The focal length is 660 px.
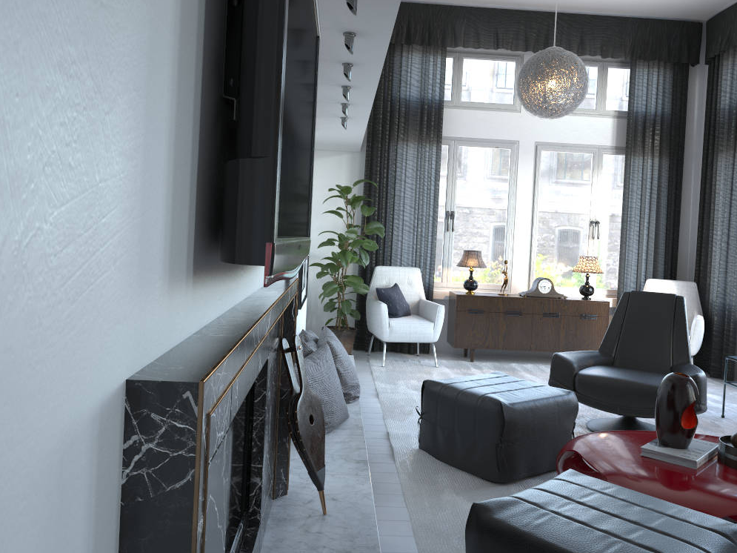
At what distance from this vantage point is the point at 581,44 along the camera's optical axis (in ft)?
20.1

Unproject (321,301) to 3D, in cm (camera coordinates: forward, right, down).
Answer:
(632, -46, 24)

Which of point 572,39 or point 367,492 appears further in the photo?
point 572,39

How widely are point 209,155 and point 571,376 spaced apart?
10.6 ft

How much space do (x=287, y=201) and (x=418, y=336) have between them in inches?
176

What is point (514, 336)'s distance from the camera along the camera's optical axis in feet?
19.5

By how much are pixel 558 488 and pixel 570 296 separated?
4.57 metres

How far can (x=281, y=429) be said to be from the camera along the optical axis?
7.59 feet

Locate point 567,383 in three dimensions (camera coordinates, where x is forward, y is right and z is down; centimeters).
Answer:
(386, 116, 62)

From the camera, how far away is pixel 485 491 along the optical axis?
2.90 metres

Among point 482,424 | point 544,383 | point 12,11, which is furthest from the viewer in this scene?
point 544,383

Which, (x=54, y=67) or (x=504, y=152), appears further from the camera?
(x=504, y=152)

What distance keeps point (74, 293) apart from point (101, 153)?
0.13 m

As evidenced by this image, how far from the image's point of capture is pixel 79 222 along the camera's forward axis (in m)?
0.53

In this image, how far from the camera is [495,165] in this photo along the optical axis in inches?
250

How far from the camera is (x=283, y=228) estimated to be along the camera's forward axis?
3.72ft

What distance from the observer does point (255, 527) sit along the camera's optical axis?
187 centimetres

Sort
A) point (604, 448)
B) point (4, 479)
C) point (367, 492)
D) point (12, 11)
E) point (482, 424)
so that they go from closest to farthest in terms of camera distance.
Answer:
point (12, 11), point (4, 479), point (367, 492), point (604, 448), point (482, 424)

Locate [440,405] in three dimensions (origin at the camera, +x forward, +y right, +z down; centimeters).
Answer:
(324, 35, 63)

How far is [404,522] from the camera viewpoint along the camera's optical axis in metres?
2.55

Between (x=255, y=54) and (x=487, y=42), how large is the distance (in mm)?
5605

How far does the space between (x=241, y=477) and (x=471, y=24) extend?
210 inches
